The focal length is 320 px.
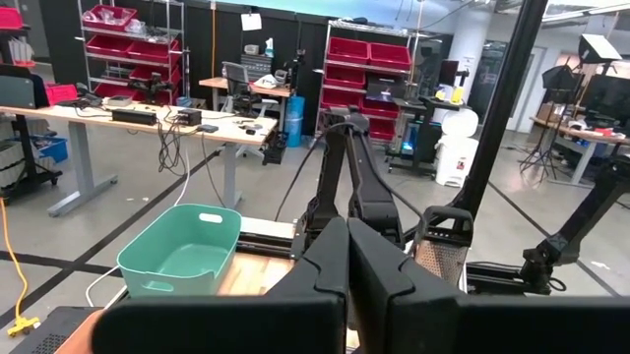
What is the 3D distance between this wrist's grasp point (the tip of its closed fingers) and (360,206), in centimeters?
40.4

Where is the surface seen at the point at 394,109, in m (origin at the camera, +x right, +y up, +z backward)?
(1.031, 0.946, -4.284)

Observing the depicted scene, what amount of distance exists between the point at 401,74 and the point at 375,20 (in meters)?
0.943

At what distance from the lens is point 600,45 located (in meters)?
3.843

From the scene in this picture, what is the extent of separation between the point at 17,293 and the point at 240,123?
5.247 feet

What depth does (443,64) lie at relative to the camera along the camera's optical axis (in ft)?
12.128

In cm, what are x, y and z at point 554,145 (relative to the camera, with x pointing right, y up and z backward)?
(361.9, 53.3, -481.4)

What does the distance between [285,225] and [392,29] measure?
13.596 feet

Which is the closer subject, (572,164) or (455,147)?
(455,147)

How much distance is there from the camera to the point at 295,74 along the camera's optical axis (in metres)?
4.295

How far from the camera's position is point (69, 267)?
74.55 inches

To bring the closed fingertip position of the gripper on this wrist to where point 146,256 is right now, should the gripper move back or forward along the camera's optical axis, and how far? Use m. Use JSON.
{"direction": "forward", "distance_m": 0.580}

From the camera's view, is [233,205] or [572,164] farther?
[572,164]

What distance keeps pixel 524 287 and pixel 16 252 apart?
8.749 feet

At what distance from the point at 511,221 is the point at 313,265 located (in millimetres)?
3724

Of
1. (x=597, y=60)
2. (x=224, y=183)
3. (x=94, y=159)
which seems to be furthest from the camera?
(x=597, y=60)

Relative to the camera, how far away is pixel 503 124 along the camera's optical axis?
0.683 meters

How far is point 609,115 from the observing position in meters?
4.431

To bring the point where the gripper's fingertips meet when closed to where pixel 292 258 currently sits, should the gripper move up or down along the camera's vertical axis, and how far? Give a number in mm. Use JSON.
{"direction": "down", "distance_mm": 188}

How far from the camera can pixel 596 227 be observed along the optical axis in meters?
3.279

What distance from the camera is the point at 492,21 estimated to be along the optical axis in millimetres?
4492

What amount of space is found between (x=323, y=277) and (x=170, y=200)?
9.947ft

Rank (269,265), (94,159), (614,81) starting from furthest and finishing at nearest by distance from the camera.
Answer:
1. (614,81)
2. (94,159)
3. (269,265)

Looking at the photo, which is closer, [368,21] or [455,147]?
[455,147]

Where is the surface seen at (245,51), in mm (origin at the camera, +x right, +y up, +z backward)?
(-1021, 1822, -4506)

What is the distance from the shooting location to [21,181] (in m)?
2.472

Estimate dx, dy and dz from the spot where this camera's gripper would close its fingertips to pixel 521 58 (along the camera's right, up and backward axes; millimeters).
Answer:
(398, 262, -522)
